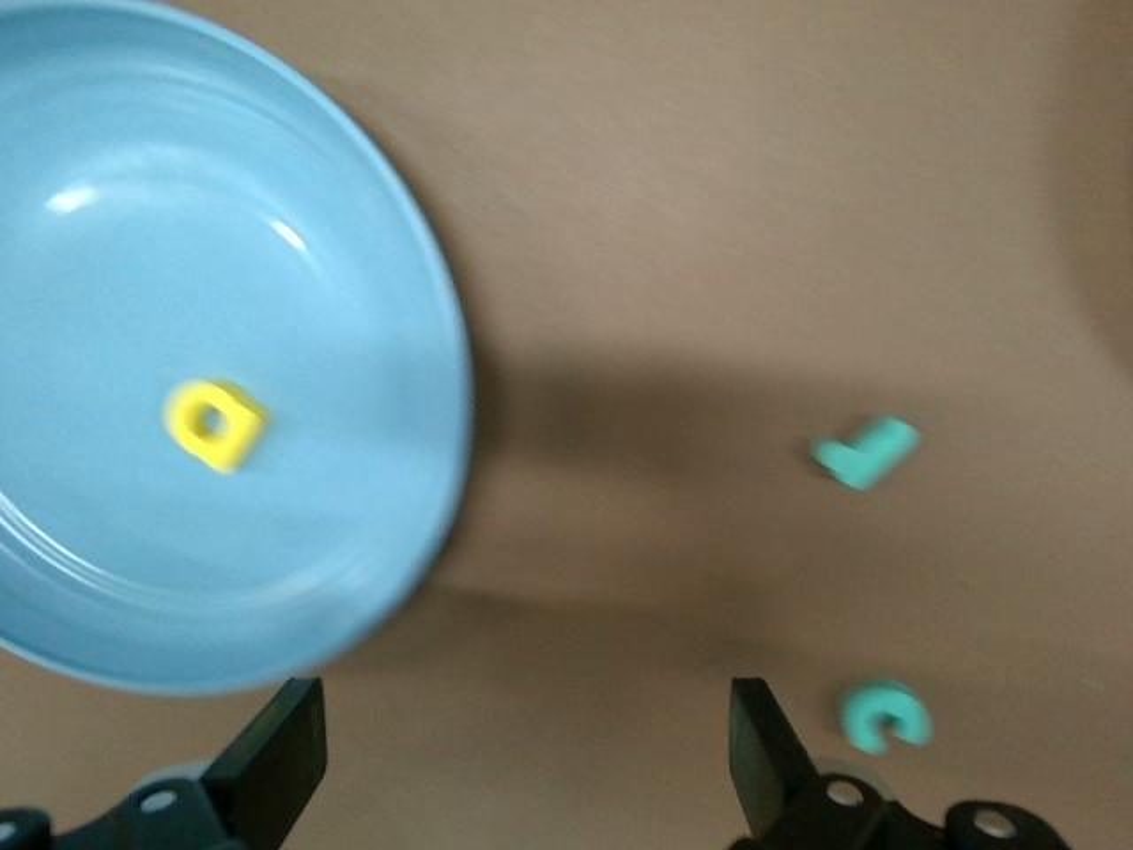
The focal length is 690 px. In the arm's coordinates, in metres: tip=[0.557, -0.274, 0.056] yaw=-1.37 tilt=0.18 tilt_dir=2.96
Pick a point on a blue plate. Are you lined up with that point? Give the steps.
Blue plate: at (408, 264)
Going straight down, the gripper lands at: (553, 573)
Gap right in the image ≈ -0.036 m
Gap up in the image ≈ 0.099 m
Image right, in the arm's axes = (cos(yaw), sin(yaw)) = (cos(-1.37), sin(-1.37)) = (0.199, -0.980)
Image up, in the arm's axes = (-sin(yaw), cos(yaw)) = (0.980, 0.199)
Move = gap right × image right + gap up × image up = -0.036 × (0.199, -0.980) + 0.099 × (0.980, 0.199) = (0.090, 0.055) m
Goal = tip + move = (0.557, -0.274) + (0.090, 0.055) = (0.647, -0.219) m
Length of the move = √(0.090² + 0.055²) = 0.105 m
Lined up (within 0.02 m)? 0.105 ≥ 0.02, so no
